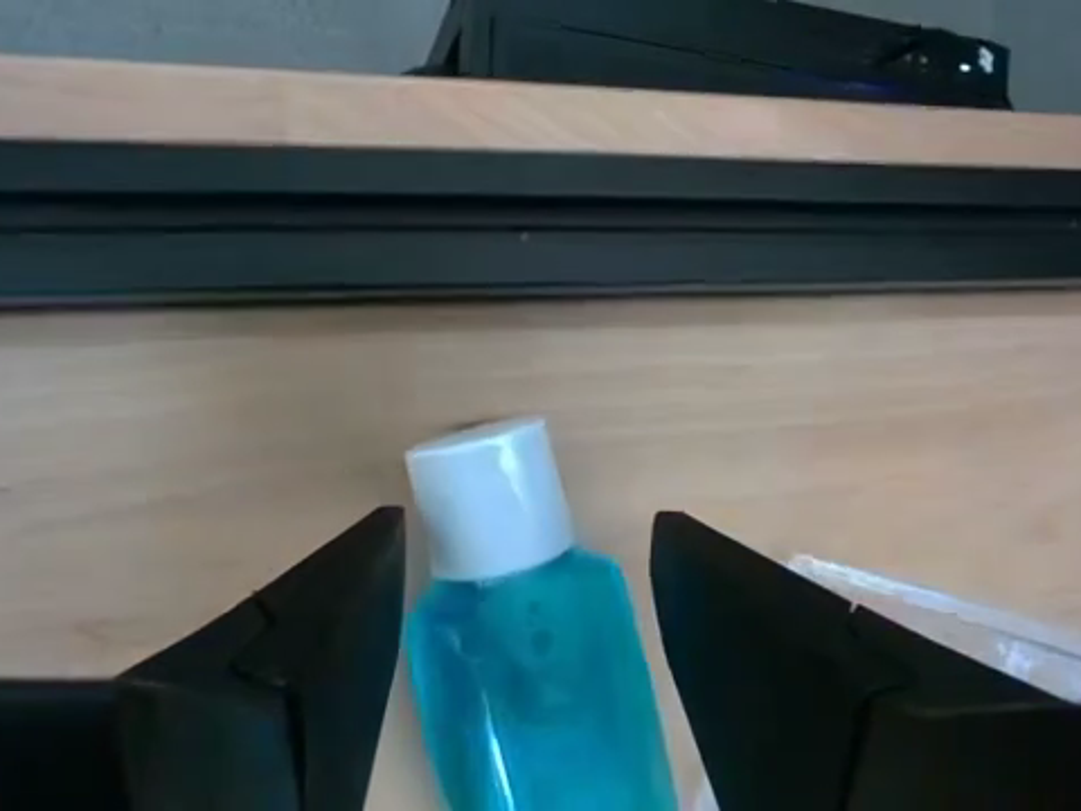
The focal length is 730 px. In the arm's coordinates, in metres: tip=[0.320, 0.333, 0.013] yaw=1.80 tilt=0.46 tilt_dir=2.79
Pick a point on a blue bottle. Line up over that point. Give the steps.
Blue bottle: pixel (525, 649)
Where the gripper would land: (526, 540)
Gap right in the picture ≈ -0.002 m
Gap up in the picture ≈ -0.015 m
Picture right, in the arm's axes = (cos(yaw), sin(yaw)) = (cos(1.80), sin(1.80)) = (-0.227, 0.974)
Picture up, in the arm's axes = (-sin(yaw), cos(yaw)) = (-0.974, -0.227)
Move = gap right × picture right + gap up × picture up = -0.002 × (-0.227, 0.974) + (-0.015) × (-0.974, -0.227) = (0.015, 0.001) m
Goal = tip + move = (0.320, 0.333) + (0.015, 0.001) = (0.335, 0.334) m
Length of the move = √(0.015² + 0.001²) = 0.015 m
Lined up before moving (within 0.02 m)? 0.015 < 0.02, so yes
